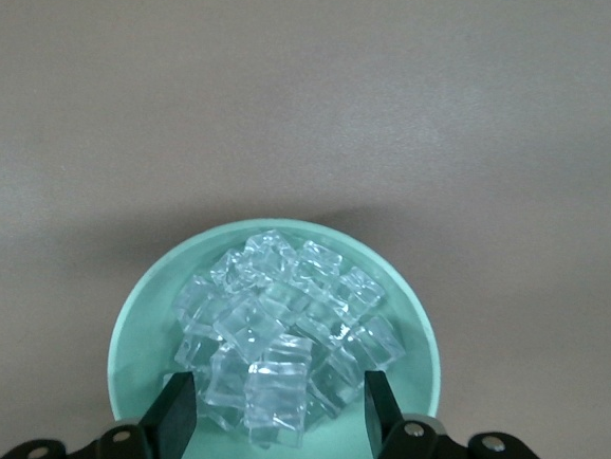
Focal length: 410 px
Estimate the camera's range to the spot at (513, 352). Reply in plain English.
Along the camera's viewing axis, the spot at (513, 352) is 0.214 meters out.
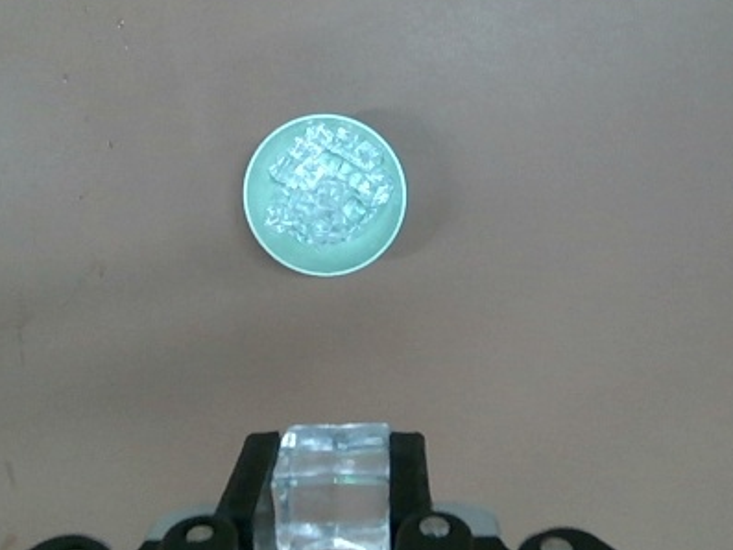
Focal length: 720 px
Estimate the camera's range to the spot at (455, 464). Reply in plain English.
Along the camera's viewing axis, the spot at (455, 464) is 0.691 meters out.
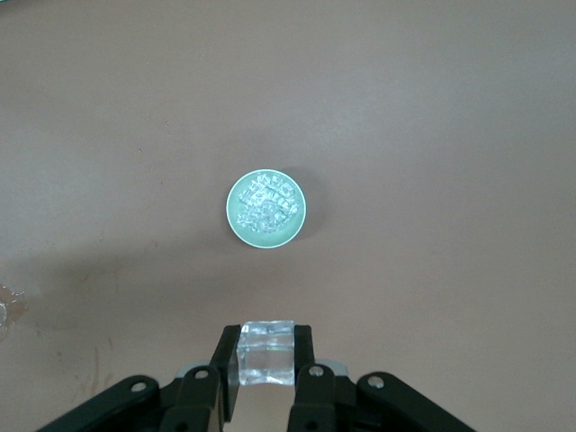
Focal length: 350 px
Estimate the camera's range to the spot at (262, 372). Reply in plain English.
Along the camera's viewing axis, the spot at (262, 372) is 0.139 meters out.
